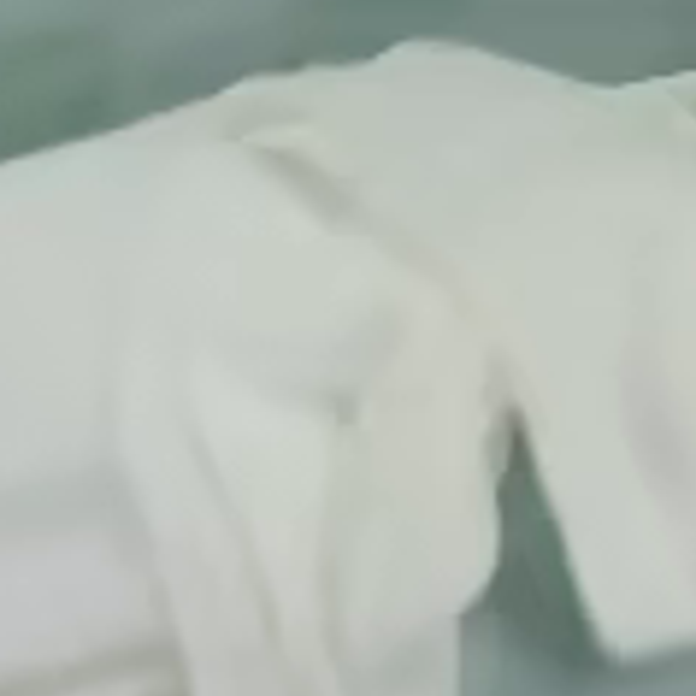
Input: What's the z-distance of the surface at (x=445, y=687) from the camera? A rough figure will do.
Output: About 0.30 meters.
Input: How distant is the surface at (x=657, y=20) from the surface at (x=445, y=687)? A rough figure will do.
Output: About 0.15 meters.
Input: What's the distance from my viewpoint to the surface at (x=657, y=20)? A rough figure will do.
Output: About 0.28 meters.
